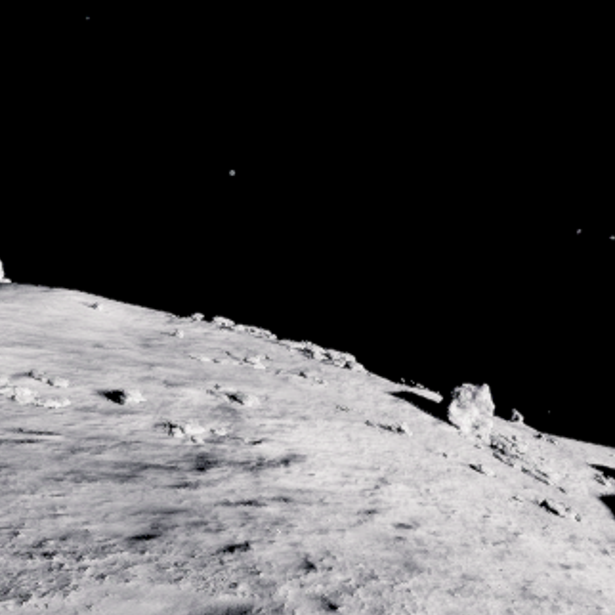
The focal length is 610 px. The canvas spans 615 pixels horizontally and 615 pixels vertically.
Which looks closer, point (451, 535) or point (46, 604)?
point (46, 604)

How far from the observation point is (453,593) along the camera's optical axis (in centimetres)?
834

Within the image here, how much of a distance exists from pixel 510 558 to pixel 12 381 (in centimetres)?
1522

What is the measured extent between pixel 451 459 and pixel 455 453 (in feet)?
6.00

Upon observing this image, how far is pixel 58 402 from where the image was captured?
712 inches

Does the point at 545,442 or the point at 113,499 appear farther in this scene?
the point at 545,442

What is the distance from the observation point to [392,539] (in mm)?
10964

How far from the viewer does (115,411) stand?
19.0m

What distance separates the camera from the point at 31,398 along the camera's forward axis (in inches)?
699

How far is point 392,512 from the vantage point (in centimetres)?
1384

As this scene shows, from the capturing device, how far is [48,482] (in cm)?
1061

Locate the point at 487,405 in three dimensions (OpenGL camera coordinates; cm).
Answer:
(1125, -632, -3615)

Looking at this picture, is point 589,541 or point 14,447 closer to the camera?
point 14,447

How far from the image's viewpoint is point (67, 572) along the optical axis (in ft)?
21.6

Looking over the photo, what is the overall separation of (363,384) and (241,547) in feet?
103

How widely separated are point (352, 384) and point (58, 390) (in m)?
21.4

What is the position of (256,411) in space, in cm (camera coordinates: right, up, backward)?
(-186, -432, -2426)

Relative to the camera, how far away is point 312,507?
491 inches

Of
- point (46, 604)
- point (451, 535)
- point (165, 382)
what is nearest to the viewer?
point (46, 604)

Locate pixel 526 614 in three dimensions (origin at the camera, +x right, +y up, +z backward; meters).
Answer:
(3.21, -4.56, -8.11)

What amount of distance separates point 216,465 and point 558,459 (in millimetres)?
29119

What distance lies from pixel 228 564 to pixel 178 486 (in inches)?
187

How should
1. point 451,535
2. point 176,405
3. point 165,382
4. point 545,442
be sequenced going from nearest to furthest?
point 451,535 < point 176,405 < point 165,382 < point 545,442
